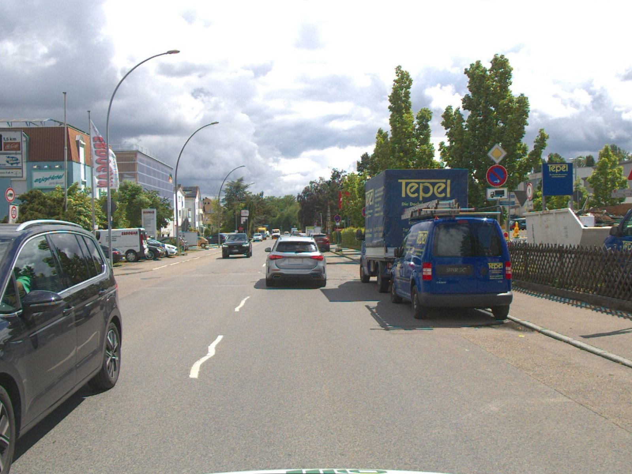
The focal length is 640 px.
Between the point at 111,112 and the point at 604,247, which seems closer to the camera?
the point at 604,247

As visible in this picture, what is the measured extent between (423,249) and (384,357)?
3.95m

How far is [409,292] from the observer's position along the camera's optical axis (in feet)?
41.8

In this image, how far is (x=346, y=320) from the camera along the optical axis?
457 inches

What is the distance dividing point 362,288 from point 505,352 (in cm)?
990

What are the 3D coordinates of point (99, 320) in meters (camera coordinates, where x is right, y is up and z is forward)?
(-1.98, -0.73, 5.79)

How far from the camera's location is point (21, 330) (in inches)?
168

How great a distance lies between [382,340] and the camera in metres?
9.65

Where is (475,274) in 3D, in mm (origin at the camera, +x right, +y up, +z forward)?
(2813, -625, 11312)

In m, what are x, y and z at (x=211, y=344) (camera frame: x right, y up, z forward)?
(-1.49, -1.46, 9.02)

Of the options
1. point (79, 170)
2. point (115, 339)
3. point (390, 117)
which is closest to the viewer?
point (115, 339)

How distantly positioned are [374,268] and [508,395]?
493 inches

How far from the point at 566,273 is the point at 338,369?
11306mm

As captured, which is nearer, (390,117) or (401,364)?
(401,364)

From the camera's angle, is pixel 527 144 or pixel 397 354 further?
pixel 527 144

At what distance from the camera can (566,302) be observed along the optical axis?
13.3m

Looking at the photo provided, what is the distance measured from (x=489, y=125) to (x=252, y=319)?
22.1 meters

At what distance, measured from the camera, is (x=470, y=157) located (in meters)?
30.0

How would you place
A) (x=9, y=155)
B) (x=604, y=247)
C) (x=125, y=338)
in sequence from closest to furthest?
1. (x=125, y=338)
2. (x=604, y=247)
3. (x=9, y=155)

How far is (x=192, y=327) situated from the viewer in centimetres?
1077

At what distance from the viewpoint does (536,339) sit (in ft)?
31.2

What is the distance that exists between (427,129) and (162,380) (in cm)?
3255

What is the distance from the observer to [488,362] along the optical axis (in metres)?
7.77
